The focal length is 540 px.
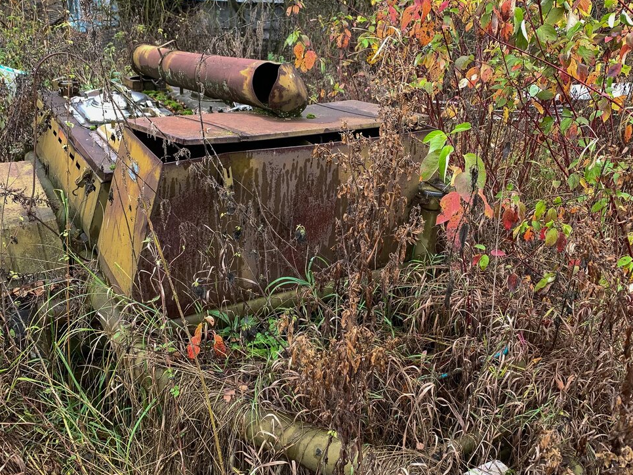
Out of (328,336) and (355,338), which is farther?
(328,336)

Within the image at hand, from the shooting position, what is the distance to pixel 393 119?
1.87 metres

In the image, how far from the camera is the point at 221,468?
1789 mm

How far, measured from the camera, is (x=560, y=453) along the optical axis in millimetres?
1643

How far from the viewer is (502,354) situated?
2.16m

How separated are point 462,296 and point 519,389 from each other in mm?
492

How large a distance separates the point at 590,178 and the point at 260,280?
1.29m

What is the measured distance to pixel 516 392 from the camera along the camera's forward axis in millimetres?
2143

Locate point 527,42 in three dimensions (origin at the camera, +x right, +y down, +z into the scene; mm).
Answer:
(755, -698, 1959)

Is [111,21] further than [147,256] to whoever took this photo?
Yes

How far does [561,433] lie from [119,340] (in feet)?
5.38

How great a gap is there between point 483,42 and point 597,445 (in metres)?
1.93

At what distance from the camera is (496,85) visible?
7.92ft

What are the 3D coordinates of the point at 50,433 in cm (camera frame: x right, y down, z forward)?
(-105, 77, 211)

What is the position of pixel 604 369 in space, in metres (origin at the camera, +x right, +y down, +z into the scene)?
(1.10, 0.51, 2.10)

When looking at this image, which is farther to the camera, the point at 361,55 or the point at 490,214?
the point at 361,55

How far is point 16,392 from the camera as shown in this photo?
7.29 feet

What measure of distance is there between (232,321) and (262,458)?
57 centimetres

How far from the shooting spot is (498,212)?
2280mm

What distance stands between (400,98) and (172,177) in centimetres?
85

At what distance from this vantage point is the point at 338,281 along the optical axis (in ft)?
6.88

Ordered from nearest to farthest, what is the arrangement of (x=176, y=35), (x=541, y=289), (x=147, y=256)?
(x=147, y=256) < (x=541, y=289) < (x=176, y=35)

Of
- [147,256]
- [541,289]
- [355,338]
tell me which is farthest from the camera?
[541,289]
